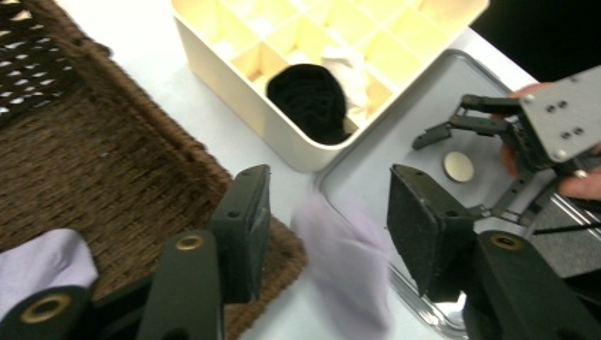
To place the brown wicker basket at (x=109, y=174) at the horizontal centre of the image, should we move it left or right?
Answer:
right
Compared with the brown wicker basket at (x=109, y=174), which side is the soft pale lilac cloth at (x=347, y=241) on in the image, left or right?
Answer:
right
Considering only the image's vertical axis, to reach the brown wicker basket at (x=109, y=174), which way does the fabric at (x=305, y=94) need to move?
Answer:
down
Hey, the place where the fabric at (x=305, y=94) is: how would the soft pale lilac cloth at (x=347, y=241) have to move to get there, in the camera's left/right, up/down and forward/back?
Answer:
left 40 mm / up 127 mm / back 36 mm
